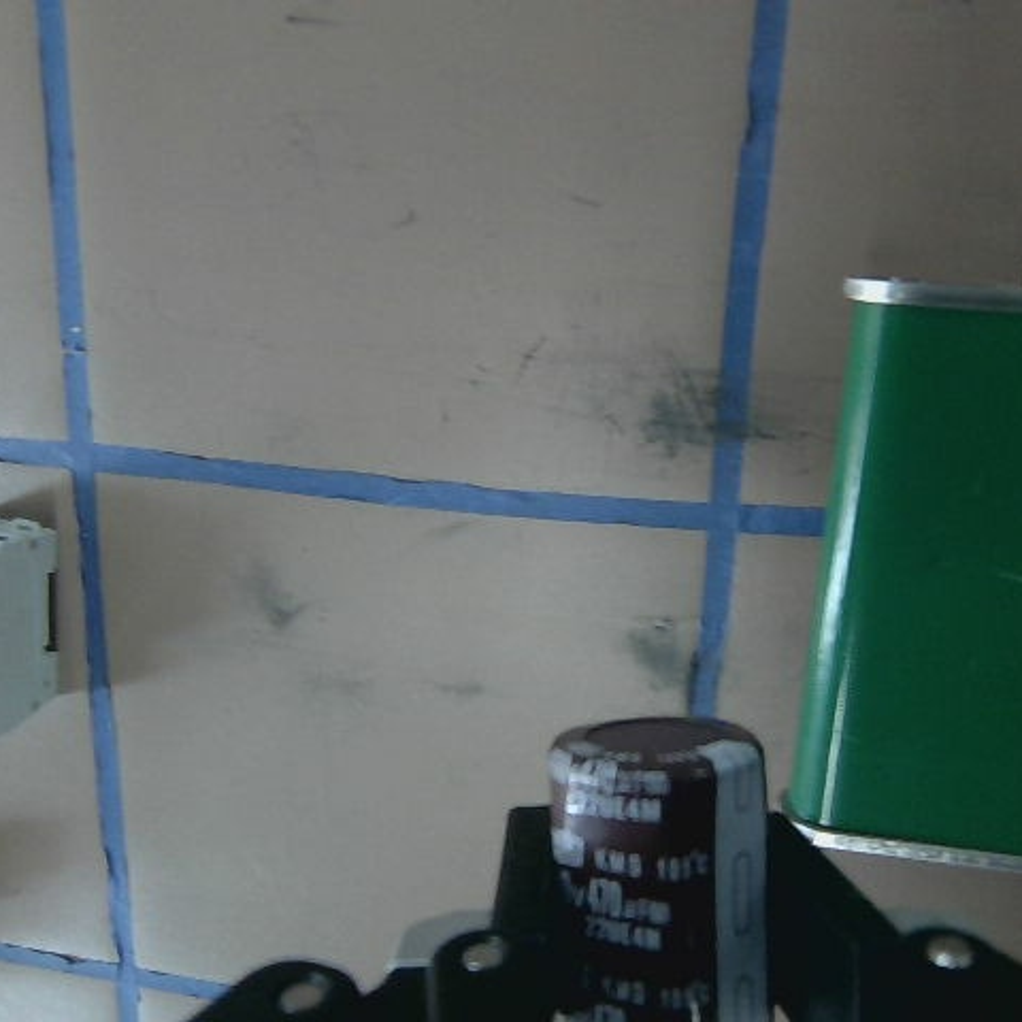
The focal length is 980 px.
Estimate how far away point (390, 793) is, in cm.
39.3
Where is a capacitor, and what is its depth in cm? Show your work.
Pixel: (658, 797)
Endpoints: (556, 872), (763, 868)
Size in the image = √((763 − 556)² + (872 − 868)²) = 207 px
Actual size ≈ 2.9 cm
Distance = focal length × actual size ÷ size in the image = 980 × 2.9 ÷ 207 = 13.7 cm
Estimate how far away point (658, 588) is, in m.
0.352
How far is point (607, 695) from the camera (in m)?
0.366
